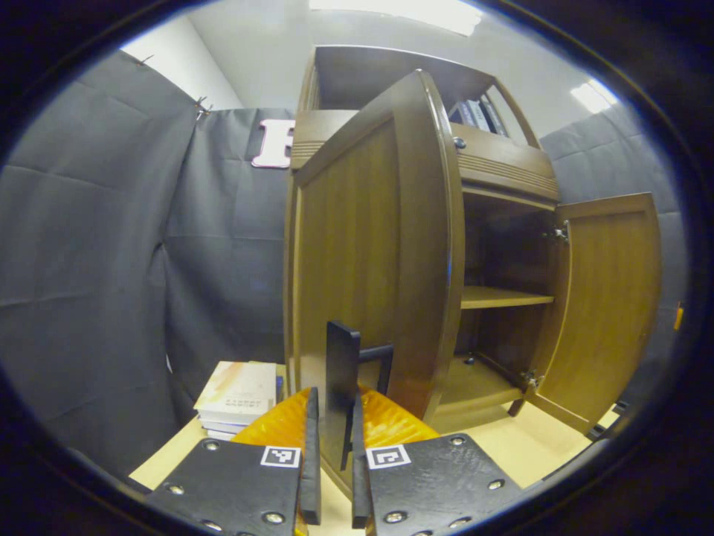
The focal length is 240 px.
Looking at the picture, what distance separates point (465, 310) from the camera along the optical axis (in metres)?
0.79

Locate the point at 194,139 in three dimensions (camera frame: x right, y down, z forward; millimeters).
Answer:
(-854, -814, 890)

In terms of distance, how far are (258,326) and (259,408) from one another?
576 mm

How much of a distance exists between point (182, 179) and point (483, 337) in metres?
1.51

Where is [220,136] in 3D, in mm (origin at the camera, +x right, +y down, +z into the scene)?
(-703, -815, 939)

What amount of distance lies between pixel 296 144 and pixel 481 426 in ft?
2.75

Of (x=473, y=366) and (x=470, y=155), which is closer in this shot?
(x=470, y=155)

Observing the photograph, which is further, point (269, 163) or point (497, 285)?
point (269, 163)

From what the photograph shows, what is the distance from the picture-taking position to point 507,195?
0.41 metres

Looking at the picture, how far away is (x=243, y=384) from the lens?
1.679 feet

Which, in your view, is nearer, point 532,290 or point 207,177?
point 532,290

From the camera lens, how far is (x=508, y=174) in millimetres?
396

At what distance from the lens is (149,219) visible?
670 mm

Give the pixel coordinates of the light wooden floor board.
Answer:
(529, 447)

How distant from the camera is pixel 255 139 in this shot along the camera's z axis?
988 millimetres

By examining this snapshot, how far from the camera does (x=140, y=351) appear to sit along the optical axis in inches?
21.89

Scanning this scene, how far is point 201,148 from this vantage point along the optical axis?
89.9cm

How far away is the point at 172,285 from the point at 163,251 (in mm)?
178
